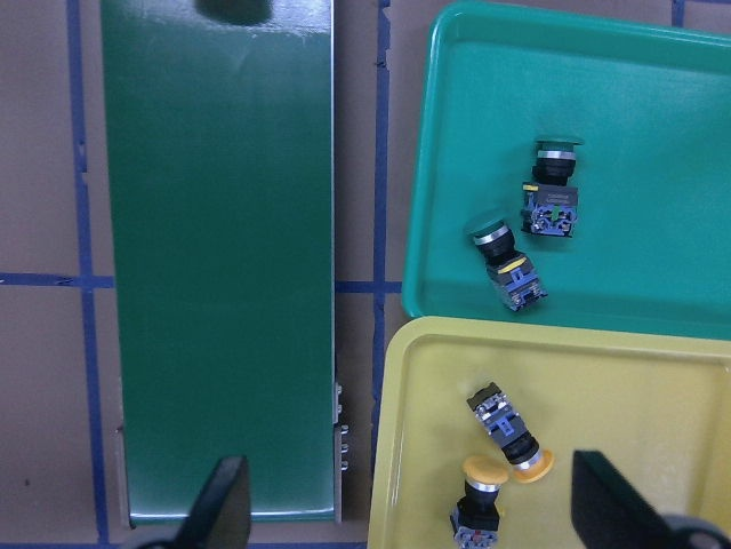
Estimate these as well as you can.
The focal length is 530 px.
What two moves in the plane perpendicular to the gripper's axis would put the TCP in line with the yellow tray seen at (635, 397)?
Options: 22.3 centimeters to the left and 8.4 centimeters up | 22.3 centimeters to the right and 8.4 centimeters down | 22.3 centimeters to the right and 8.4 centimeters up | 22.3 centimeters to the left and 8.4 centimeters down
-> 22.3 centimeters to the right and 8.4 centimeters down
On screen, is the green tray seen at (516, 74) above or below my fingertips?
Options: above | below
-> above
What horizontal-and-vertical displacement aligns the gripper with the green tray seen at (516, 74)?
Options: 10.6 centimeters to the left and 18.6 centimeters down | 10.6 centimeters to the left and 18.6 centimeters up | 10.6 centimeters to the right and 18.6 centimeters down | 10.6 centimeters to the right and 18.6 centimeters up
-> 10.6 centimeters to the right and 18.6 centimeters up
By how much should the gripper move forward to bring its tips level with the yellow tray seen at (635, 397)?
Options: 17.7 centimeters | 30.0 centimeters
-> 30.0 centimeters
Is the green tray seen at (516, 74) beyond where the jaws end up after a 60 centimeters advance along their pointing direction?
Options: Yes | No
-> No
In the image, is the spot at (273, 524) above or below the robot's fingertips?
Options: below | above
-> below
